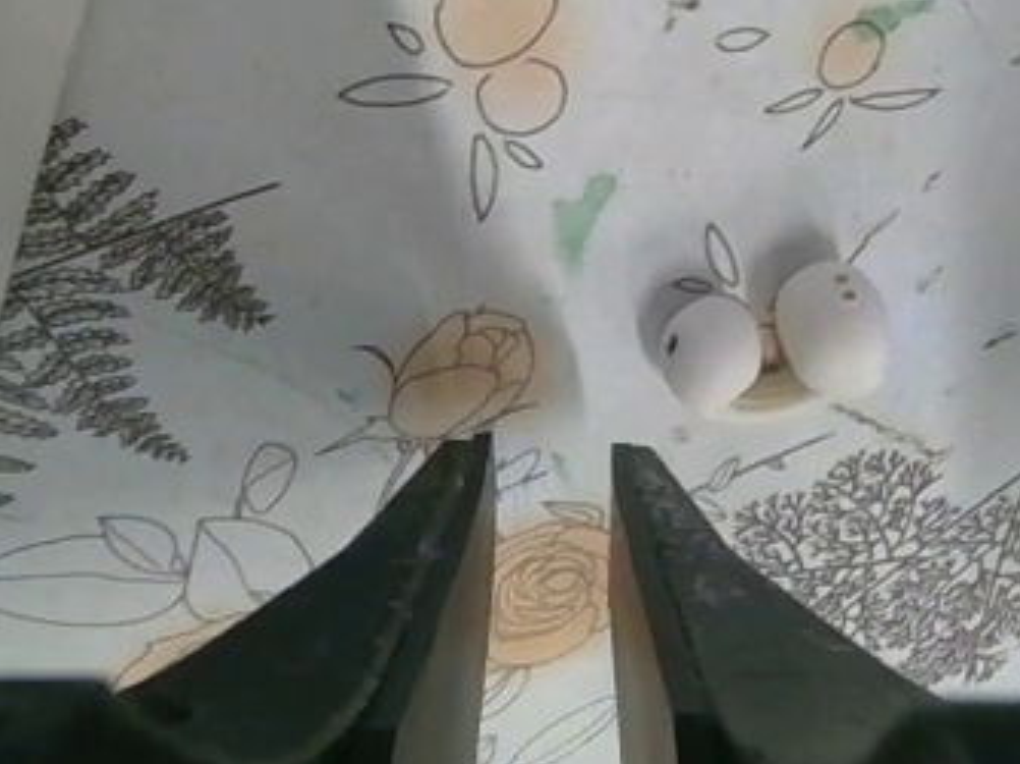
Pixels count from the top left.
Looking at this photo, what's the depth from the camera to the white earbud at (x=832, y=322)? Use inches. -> 6.2 inches
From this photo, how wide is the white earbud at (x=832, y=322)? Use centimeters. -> 1.3 centimeters
